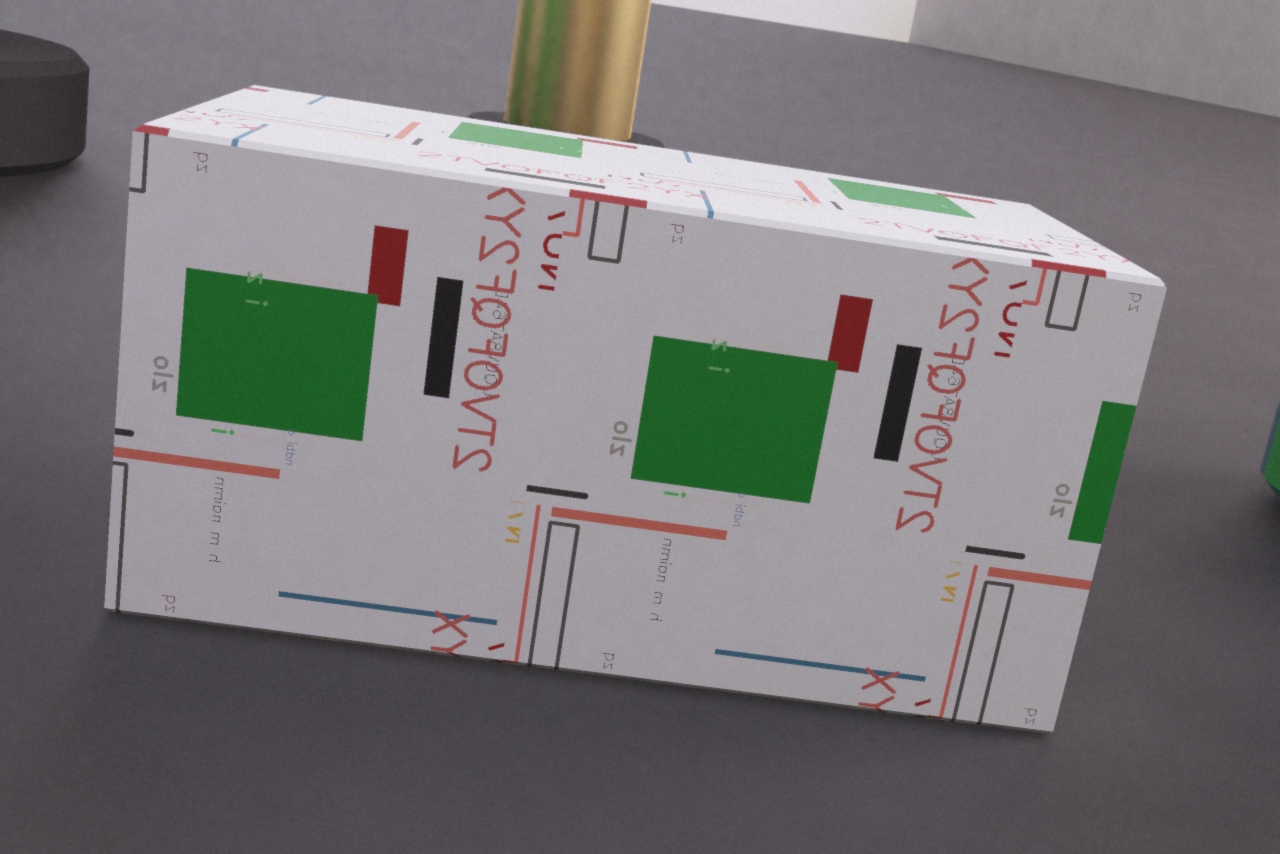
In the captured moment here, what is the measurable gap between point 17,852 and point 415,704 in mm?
53

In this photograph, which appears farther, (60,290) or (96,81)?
(96,81)

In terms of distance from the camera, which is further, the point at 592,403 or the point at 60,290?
the point at 60,290

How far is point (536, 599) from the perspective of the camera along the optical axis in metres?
0.201

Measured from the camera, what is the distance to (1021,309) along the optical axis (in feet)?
0.628

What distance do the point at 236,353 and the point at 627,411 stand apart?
4.9 cm

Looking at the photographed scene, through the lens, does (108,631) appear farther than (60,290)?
No

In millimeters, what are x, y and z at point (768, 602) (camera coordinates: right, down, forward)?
(17, 23, 202)

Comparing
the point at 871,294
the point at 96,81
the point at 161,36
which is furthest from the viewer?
the point at 161,36

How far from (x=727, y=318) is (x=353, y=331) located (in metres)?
0.046

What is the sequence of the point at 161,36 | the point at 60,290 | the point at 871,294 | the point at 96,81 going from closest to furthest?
the point at 871,294 → the point at 60,290 → the point at 96,81 → the point at 161,36

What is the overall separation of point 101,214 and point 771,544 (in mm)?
306

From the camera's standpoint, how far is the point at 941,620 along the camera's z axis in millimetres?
203

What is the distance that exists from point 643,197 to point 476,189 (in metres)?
0.021

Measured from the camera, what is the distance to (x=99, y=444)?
261 millimetres

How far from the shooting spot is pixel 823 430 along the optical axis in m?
0.195

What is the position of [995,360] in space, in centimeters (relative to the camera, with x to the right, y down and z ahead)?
(4.5, -0.8, 19.3)

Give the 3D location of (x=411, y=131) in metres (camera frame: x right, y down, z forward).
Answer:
(-0.032, -0.042, 0.217)

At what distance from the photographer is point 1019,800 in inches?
7.49

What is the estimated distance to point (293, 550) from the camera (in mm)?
199

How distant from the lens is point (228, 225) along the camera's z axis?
7.33 inches

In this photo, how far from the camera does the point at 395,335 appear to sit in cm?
19.1

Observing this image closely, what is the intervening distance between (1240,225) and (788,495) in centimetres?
80.8
